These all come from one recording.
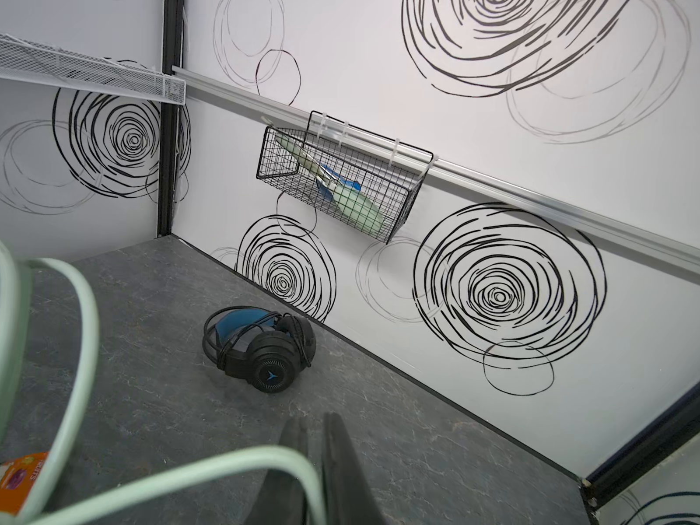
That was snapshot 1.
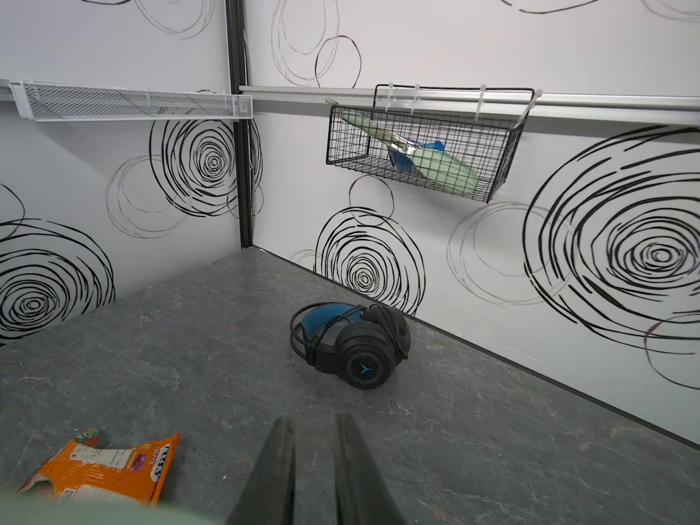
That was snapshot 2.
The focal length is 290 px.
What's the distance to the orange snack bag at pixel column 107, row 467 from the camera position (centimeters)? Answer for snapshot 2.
28.6

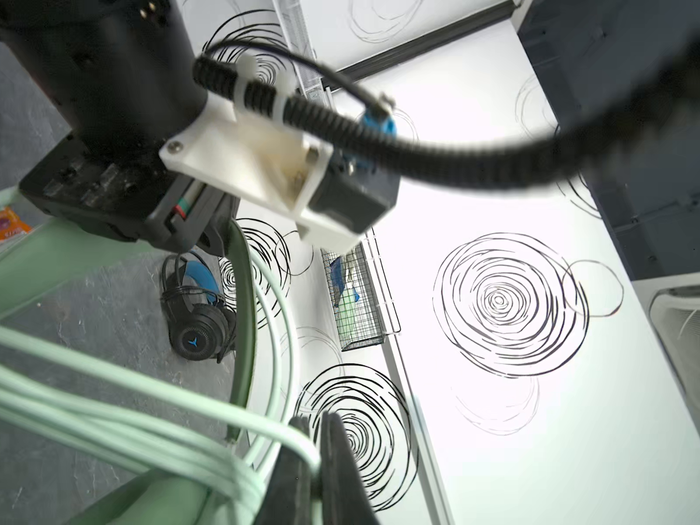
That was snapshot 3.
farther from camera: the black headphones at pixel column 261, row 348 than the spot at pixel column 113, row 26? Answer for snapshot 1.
no

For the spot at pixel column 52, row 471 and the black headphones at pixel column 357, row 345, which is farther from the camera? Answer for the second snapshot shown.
black headphones at pixel column 357, row 345

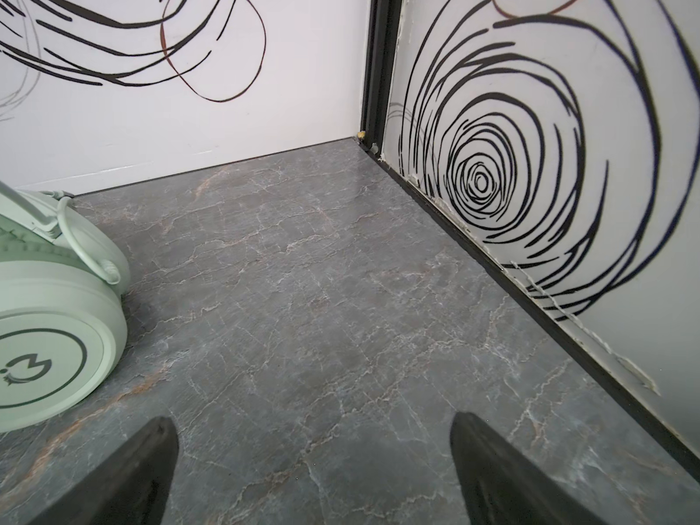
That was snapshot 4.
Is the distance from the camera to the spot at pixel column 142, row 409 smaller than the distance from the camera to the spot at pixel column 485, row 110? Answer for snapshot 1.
yes

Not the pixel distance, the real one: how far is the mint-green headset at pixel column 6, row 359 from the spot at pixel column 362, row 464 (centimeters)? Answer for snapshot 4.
19.7

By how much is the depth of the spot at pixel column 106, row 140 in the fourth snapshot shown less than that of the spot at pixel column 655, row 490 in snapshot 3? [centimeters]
33.6

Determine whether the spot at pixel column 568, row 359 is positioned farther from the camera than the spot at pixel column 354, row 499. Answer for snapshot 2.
yes

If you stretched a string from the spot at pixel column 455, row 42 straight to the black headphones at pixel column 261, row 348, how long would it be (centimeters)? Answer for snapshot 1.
58.4

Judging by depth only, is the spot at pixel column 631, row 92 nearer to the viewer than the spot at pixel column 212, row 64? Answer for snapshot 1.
yes

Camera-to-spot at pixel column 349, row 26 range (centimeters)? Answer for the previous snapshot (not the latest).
73.6

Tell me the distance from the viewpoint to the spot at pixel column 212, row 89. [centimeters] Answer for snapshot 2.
72.4

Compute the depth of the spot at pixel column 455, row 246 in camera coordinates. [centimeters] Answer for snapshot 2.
64.3

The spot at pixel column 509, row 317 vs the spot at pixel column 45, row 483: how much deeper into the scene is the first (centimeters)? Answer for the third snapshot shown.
47.5

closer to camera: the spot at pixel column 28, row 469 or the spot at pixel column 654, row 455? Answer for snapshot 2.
spot at pixel column 28, row 469

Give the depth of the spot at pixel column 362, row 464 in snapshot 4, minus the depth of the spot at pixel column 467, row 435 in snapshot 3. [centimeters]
-54.2

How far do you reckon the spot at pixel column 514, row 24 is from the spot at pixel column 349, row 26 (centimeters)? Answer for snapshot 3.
50.7

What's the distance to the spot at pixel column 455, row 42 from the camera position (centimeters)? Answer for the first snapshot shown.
52.1

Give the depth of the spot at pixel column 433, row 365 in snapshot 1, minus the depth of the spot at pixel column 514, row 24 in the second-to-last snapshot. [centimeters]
-20.3

